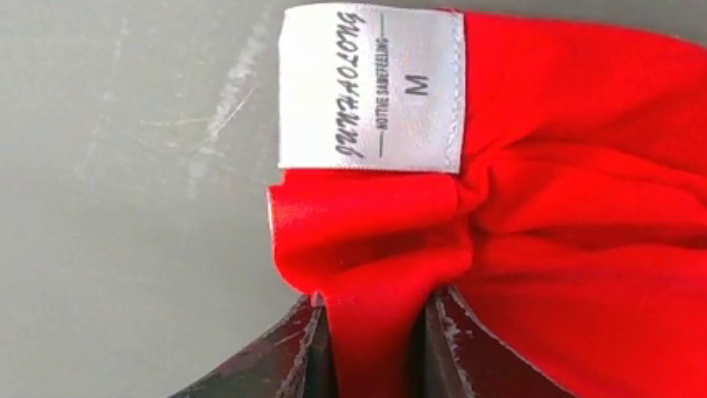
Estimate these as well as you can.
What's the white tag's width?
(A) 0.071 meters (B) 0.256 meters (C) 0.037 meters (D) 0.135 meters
(C)

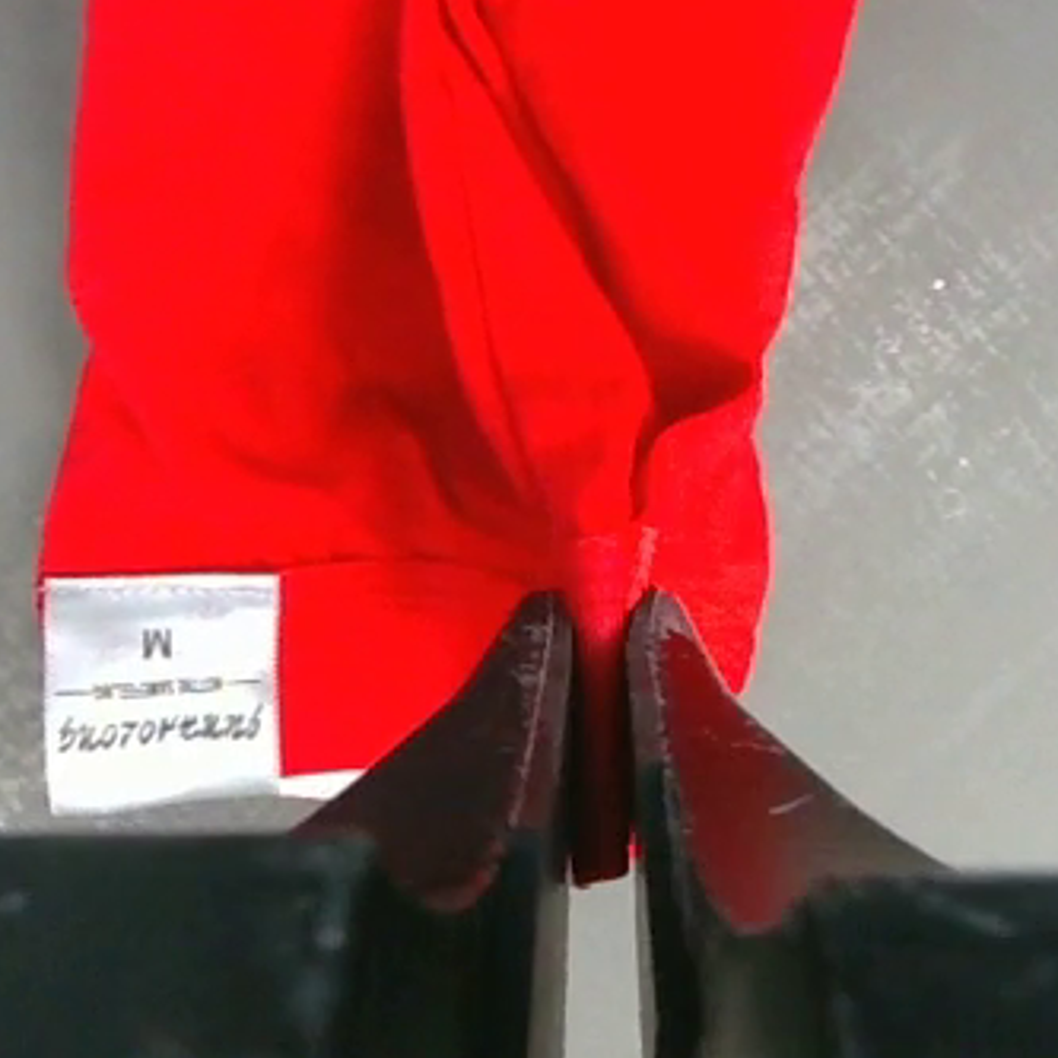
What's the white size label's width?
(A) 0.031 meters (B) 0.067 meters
(A)

